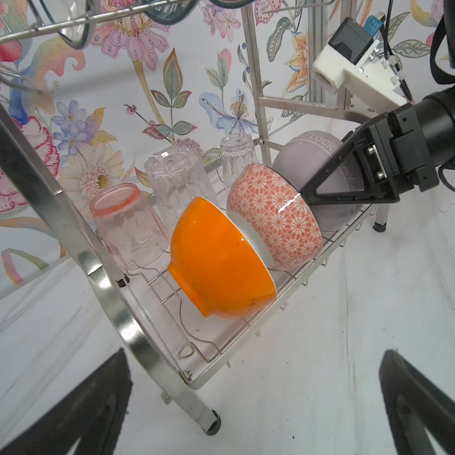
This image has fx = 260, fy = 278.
> With the gripper at the image centre, which of its sides is less likely to bump the grey-white bowl at (301, 157), left or right?
left
> The grey-white bowl at (301, 157) should sit in the middle of the final image. Adding canvas is not allowed, only trimming: which side, left or right?
left
